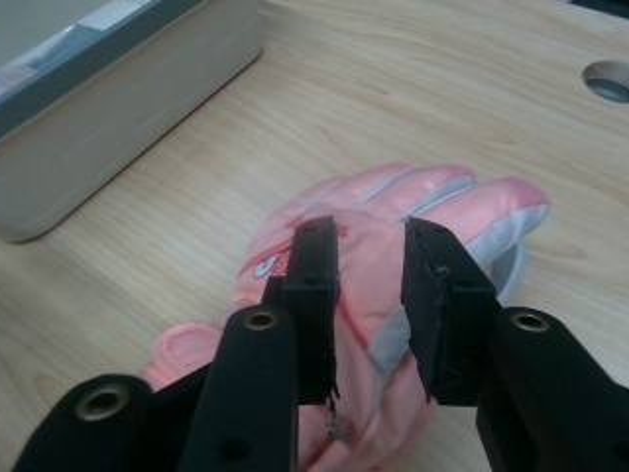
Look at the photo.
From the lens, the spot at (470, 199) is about 0.16 meters away.
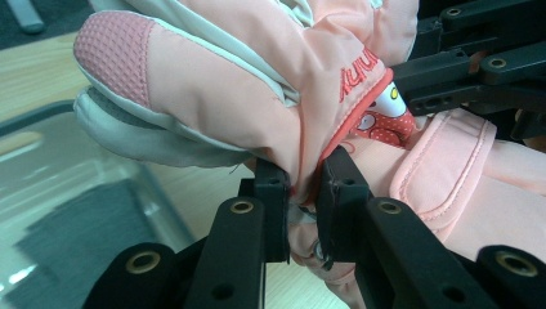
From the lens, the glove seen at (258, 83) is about 0.08 meters away.
